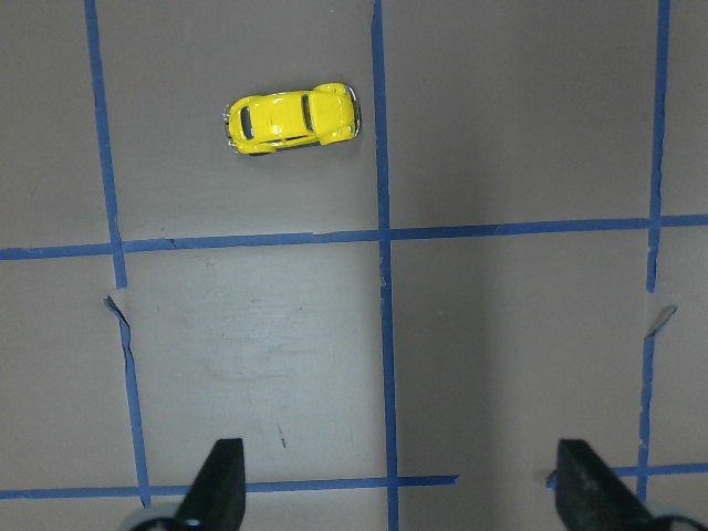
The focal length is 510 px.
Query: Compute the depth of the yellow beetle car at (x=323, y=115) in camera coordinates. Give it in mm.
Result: About 418 mm.
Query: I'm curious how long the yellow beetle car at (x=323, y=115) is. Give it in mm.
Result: About 112 mm.
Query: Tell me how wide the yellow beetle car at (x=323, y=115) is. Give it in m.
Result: About 0.044 m.
